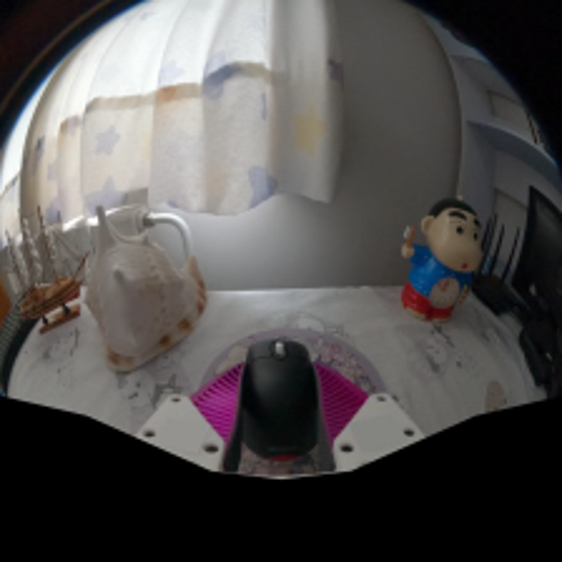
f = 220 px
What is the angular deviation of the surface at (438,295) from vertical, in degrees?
4
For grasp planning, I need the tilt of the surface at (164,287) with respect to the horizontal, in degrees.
82
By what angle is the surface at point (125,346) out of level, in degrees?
82
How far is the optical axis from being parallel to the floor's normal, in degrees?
56
